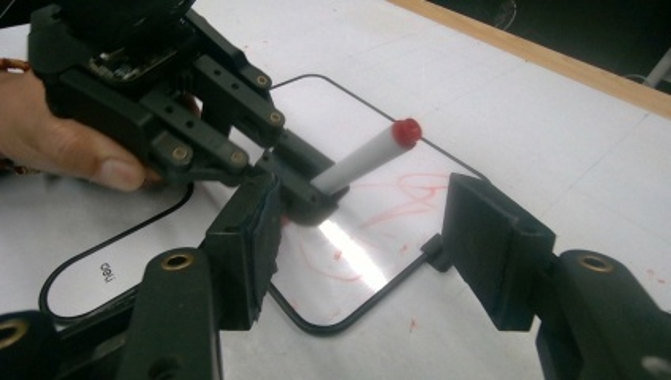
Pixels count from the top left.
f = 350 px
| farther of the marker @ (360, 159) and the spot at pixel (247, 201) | marker @ (360, 159) |
